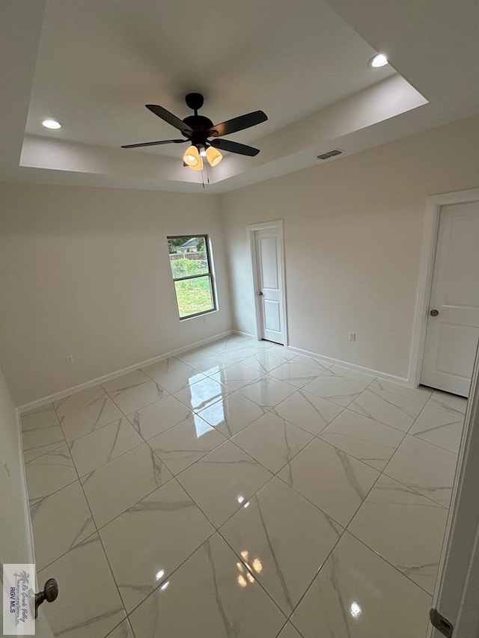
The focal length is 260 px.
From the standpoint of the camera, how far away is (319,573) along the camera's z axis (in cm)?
146

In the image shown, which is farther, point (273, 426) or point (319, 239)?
point (319, 239)

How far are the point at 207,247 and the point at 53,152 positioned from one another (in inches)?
98.8

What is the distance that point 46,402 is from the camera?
335 cm

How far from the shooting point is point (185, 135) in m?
2.10

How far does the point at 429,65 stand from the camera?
4.98ft

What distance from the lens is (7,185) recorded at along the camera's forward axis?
2854 millimetres

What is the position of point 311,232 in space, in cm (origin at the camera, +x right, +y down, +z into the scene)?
(98, -118, 355)

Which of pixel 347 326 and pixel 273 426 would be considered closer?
pixel 273 426

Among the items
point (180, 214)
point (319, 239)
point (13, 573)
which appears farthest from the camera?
point (180, 214)

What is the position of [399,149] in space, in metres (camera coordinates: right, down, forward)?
(1.59, -1.69, 2.60)

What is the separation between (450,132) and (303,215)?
163cm

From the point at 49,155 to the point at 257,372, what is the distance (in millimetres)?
3427

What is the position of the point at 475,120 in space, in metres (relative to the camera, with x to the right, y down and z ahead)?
(1.95, -1.64, 2.16)

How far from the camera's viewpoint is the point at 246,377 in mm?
3639

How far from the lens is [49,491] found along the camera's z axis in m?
2.08

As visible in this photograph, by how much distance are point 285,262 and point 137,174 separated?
90.0 inches

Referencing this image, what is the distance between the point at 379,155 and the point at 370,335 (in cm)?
201

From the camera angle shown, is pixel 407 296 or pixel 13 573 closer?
pixel 13 573

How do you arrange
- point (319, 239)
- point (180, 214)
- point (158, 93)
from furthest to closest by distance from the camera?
1. point (180, 214)
2. point (319, 239)
3. point (158, 93)

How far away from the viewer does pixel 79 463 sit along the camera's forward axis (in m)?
2.35

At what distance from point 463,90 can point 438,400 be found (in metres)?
2.73

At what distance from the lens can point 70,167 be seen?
8.98 feet
